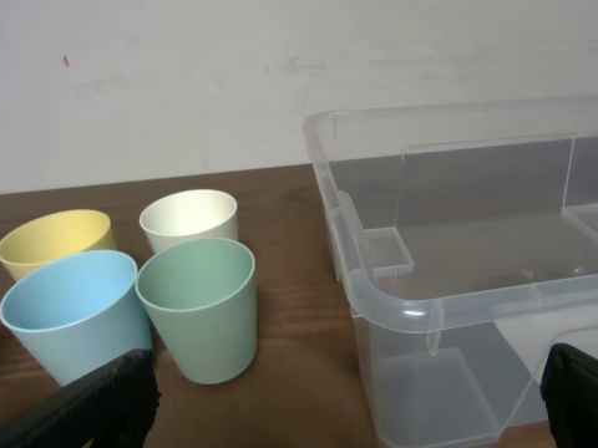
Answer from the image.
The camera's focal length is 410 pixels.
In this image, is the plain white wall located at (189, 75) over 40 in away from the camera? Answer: no
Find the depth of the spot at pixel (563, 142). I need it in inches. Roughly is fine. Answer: 16 in
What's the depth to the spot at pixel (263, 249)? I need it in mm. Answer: 441 mm
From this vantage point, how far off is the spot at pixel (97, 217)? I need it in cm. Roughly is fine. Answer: 35 cm
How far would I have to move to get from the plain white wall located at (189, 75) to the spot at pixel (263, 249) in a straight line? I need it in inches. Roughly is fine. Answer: 11 in
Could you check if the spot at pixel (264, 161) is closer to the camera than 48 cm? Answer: no
